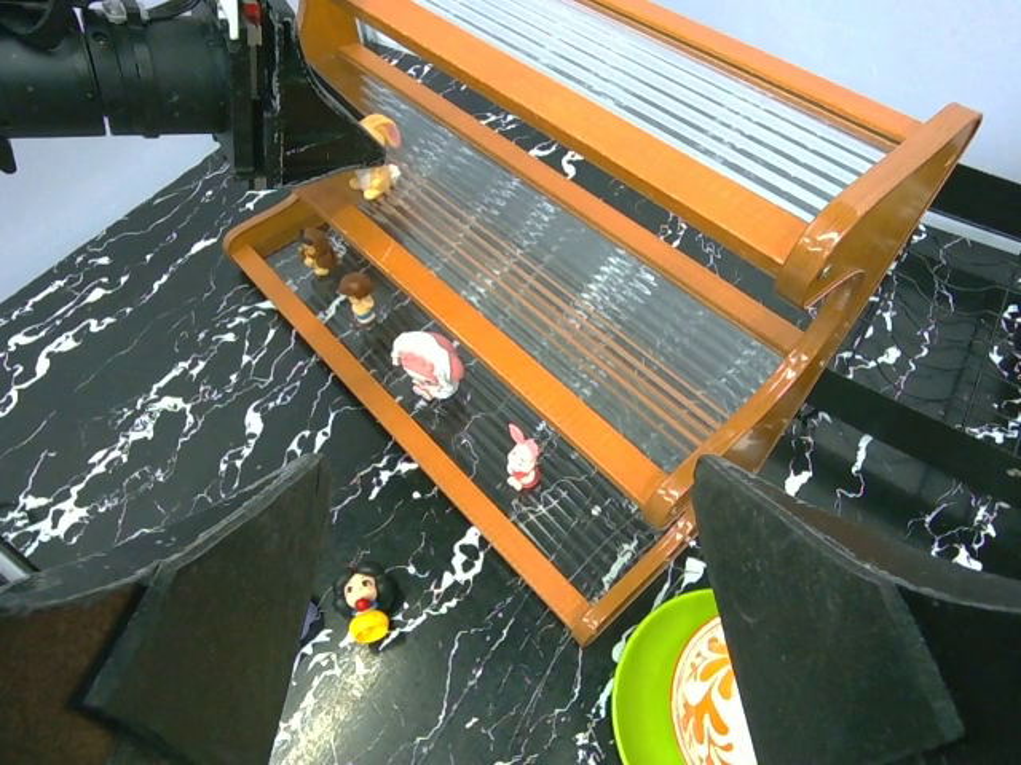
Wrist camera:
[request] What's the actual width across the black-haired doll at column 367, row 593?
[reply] 1.7 inches.
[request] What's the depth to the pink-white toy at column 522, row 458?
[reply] 16.9 inches.
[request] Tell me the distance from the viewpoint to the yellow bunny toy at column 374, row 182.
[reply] 16.7 inches.
